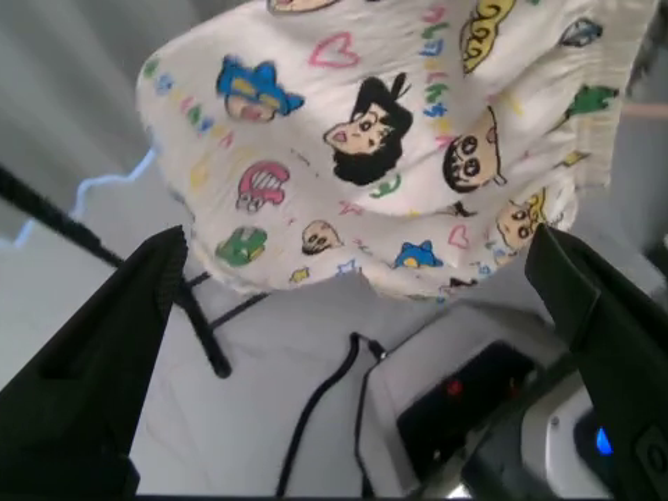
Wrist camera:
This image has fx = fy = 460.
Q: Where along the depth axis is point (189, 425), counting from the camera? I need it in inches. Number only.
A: 44.7
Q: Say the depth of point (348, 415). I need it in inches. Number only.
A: 43.6
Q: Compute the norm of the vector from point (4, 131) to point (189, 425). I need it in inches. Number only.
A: 35.0
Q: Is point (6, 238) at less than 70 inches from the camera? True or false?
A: true
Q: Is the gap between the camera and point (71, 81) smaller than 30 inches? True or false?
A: false
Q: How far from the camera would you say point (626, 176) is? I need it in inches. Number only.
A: 48.6
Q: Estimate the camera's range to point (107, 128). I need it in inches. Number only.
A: 50.8
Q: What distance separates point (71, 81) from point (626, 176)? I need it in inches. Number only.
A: 58.1
